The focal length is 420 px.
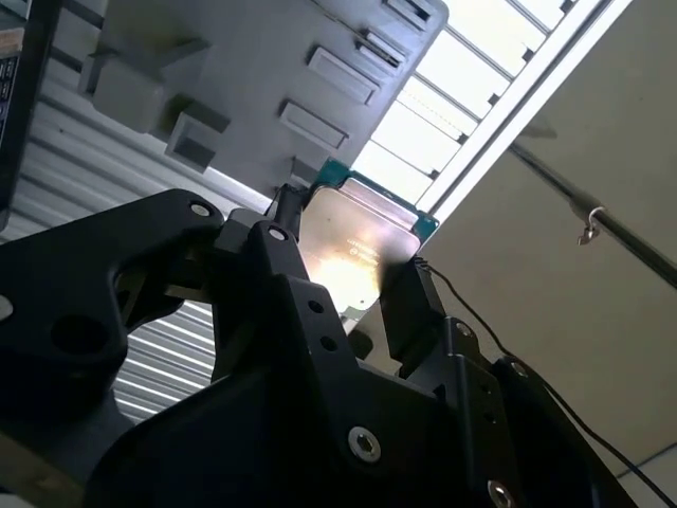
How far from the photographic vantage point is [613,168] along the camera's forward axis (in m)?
1.281

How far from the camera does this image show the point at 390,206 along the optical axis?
136mm

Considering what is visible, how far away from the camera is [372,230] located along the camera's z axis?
0.460 ft

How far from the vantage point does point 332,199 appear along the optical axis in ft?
0.439

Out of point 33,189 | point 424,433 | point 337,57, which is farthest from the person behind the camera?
point 33,189

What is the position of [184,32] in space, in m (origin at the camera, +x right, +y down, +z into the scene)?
(-0.116, -0.167, 0.313)

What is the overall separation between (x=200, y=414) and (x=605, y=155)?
1489 mm

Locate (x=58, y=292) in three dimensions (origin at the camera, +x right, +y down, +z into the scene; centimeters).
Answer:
(-4.4, 0.6, 6.5)

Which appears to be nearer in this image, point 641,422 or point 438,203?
point 438,203

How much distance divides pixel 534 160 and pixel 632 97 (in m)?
0.775

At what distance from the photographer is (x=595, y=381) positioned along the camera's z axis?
5.907ft

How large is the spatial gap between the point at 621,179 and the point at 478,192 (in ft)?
1.485

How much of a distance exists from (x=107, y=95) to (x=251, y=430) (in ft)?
0.662

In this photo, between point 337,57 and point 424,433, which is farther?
point 337,57

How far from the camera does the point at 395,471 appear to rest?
0.063 meters

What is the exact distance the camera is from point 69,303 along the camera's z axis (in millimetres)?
64

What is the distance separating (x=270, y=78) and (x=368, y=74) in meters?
0.078

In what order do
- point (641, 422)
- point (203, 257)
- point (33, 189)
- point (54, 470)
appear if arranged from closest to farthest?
point (54, 470), point (203, 257), point (33, 189), point (641, 422)

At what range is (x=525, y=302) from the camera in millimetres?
1549

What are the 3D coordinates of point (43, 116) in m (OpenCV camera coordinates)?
(-0.247, -0.114, 0.347)

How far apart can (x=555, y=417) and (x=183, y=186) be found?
0.363 metres

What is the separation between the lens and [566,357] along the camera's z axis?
170.9 centimetres

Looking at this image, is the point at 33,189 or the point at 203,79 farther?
the point at 33,189
